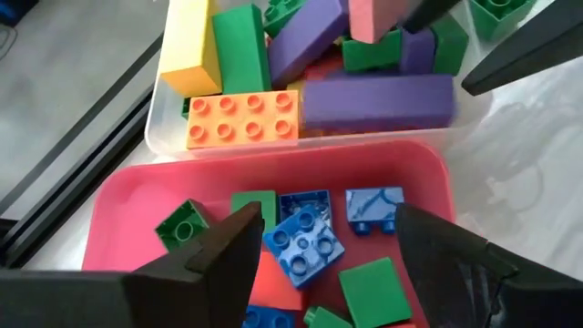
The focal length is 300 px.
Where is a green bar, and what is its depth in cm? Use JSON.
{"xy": [242, 47], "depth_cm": 18.9}
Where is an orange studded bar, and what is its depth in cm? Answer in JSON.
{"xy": [242, 118], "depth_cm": 16.4}
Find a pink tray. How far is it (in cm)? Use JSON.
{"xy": [119, 227], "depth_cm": 17.6}
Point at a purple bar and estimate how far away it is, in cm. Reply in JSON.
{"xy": [378, 103], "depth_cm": 15.1}
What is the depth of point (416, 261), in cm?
8.9
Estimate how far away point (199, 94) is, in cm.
20.0
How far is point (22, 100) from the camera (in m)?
1.684
